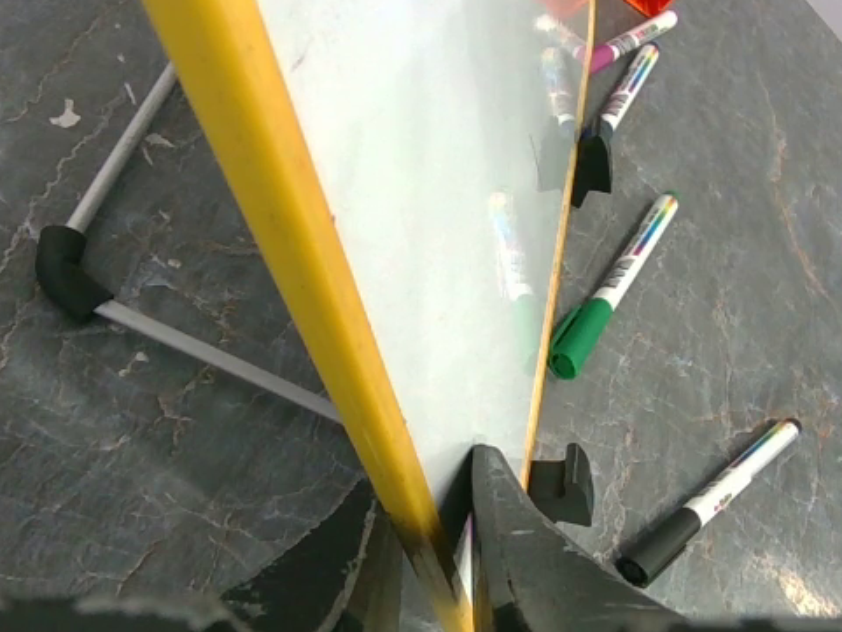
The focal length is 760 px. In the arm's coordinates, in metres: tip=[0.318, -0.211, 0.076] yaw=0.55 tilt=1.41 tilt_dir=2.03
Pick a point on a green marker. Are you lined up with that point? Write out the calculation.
Green marker: pixel (575, 337)
Where the gripper would land, going straight down: (436, 464)
Error right in the image ≈ 0.094 m
Error up in the image ≈ 0.092 m
Image right, in the arm's axes = (cos(yaw), sin(yaw)) = (cos(0.55), sin(0.55)) = (0.853, 0.523)
Image up, in the arm's axes = (-sin(yaw), cos(yaw)) = (-0.523, 0.853)
Move = error right × image right + error up × image up = 0.094 × (0.853, 0.523) + 0.092 × (-0.523, 0.853) = (0.032, 0.128) m
Target = tip + move = (0.318, -0.211) + (0.032, 0.128) = (0.350, -0.083) m
Length of the move = √(0.032² + 0.128²) = 0.132 m
Lined up (within 0.02 m)? 0.132 ≥ 0.02, so no
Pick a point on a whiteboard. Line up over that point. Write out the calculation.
Whiteboard: pixel (410, 44)
Where the gripper would land, going straight down: (436, 464)
Error right in the image ≈ -0.041 m
Error up in the image ≈ 0.021 m
Image right, in the arm's axes = (cos(yaw), sin(yaw)) = (cos(0.55), sin(0.55)) = (0.853, 0.523)
Image up, in the arm's axes = (-sin(yaw), cos(yaw)) = (-0.523, 0.853)
Move = error right × image right + error up × image up = -0.041 × (0.853, 0.523) + 0.021 × (-0.523, 0.853) = (-0.046, -0.004) m
Target = tip + move = (0.318, -0.211) + (-0.046, -0.004) = (0.272, -0.215) m
Length of the move = √((-0.046)² + (-0.004)²) = 0.046 m
Lined up to begin with (within 0.02 m)? 0.046 ≥ 0.02, so no
